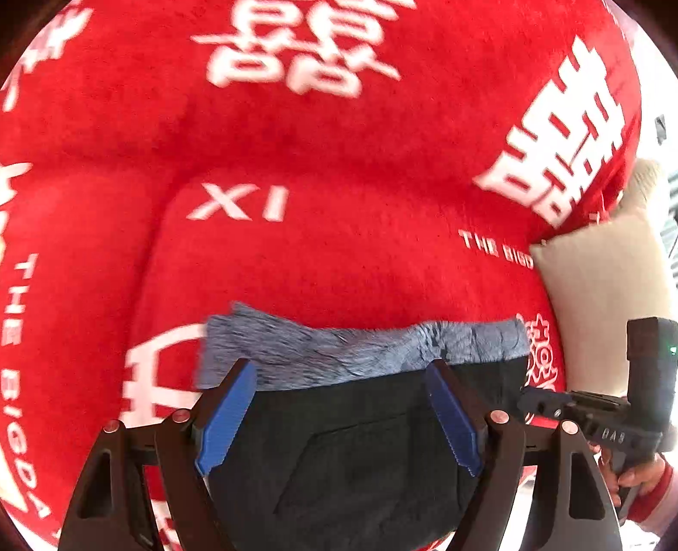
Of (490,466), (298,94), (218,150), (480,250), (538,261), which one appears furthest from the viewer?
(538,261)

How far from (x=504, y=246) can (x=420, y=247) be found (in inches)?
8.44

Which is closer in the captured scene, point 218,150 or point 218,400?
point 218,400

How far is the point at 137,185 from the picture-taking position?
23.2 cm

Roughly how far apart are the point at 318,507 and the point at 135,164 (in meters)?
0.369

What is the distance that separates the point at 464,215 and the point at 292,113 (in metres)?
0.300

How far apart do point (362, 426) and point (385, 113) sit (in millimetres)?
271

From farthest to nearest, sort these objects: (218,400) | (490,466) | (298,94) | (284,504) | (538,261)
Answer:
(538,261) → (298,94) → (284,504) → (218,400) → (490,466)

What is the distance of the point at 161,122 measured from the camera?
0.189 meters

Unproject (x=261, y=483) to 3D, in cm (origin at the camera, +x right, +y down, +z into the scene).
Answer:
(-4.4, 11.5, 11.0)

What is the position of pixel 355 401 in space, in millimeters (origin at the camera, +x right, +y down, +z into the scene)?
(10, 75, 145)

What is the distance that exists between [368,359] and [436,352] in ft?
0.183

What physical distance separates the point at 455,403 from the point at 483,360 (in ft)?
0.446

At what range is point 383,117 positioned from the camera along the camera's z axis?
23.3 centimetres

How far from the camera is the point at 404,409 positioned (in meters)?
0.155

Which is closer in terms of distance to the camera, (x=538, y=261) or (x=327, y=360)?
(x=327, y=360)

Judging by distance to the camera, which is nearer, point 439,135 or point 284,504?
point 284,504

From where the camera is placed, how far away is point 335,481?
0.123 m

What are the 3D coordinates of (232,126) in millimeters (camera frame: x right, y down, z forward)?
(-106, -151, 220)

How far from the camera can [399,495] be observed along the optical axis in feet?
0.428

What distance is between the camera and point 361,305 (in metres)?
0.257

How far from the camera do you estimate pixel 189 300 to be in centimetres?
21.2

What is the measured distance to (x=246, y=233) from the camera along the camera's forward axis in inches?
9.95
